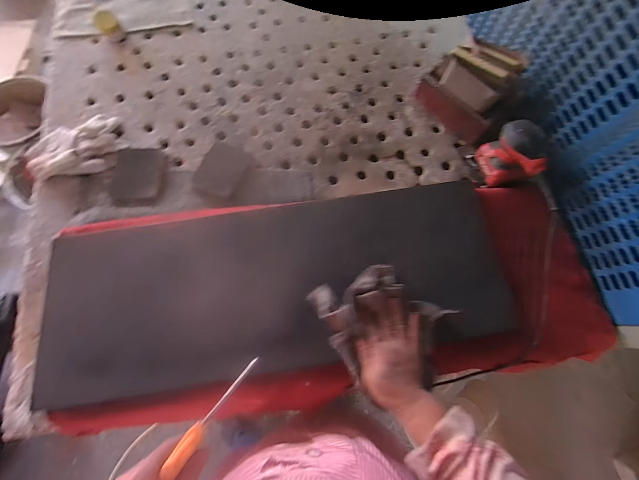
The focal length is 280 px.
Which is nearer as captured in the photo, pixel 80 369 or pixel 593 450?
pixel 80 369

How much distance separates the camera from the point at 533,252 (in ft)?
1.67

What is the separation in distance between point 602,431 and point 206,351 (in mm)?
1533

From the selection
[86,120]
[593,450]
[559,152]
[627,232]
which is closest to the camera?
[627,232]

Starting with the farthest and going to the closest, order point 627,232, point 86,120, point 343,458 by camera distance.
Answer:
point 86,120, point 627,232, point 343,458

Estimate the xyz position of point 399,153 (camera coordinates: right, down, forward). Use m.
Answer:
(0.192, -0.209, 0.673)

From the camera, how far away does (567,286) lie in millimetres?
507

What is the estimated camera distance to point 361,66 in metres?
0.74

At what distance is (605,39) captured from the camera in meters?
0.46

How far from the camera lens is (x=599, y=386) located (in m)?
1.09

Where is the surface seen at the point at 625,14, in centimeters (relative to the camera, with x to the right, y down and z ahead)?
(47.4, -34.9, 43.2)

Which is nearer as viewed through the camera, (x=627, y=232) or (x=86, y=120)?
(x=627, y=232)

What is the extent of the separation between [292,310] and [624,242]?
67.8 centimetres

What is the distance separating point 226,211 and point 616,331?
2.505 ft

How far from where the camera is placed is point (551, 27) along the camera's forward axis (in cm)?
53.7

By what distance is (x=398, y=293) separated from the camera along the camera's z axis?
0.49m

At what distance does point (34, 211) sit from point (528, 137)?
3.401ft

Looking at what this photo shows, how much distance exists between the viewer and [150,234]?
0.60 meters

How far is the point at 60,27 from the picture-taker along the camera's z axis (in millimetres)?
742

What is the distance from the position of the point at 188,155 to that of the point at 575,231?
2.794 ft

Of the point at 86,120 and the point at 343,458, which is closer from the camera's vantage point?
the point at 343,458

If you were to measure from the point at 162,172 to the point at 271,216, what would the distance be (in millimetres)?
274

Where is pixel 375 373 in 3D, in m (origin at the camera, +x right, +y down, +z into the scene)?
(0.087, 0.208, 0.436)
